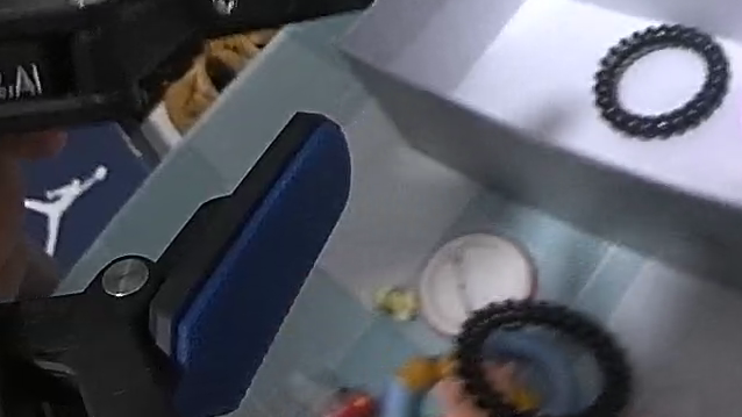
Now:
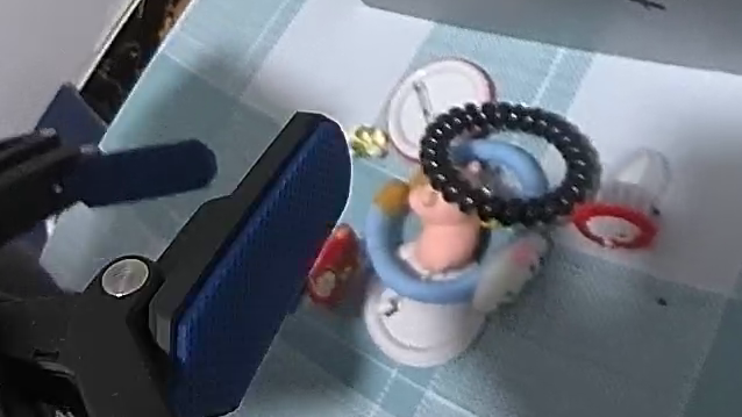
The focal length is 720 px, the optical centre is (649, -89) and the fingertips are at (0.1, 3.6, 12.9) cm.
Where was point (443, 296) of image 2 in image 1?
out of view
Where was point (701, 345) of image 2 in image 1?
out of view
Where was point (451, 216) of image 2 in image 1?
out of view
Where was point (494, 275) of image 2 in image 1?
out of view
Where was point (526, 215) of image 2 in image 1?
out of view
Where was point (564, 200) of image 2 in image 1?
out of view
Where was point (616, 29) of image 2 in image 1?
[673, 243]
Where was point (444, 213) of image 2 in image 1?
[470, 412]
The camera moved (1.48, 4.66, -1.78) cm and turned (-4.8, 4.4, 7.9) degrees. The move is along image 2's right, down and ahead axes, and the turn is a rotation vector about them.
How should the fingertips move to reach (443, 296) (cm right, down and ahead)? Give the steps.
Match in image 1: out of view, so can't triangulate
Estimated depth ≈ 17.8 cm
Right of the camera ≈ -5.9 cm
Down from the camera ≈ 11.0 cm
From the fingertips = (right, down, depth) - fingertips = (-5.9, 11.0, 17.8) - (0.1, 3.6, 12.9) = (-6.0, 7.4, 4.9) cm
Is that point where the fingertips would close? no
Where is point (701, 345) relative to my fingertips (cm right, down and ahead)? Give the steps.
Match in image 1: out of view, so can't triangulate
Estimated depth ≈ 16.4 cm
Right of the camera ≈ 1.4 cm
Down from the camera ≈ 11.4 cm
From the fingertips = (right, down, depth) - fingertips = (1.4, 11.4, 16.4) - (0.1, 3.6, 12.9) = (1.3, 7.8, 3.5) cm
Is that point where the fingertips would close? no
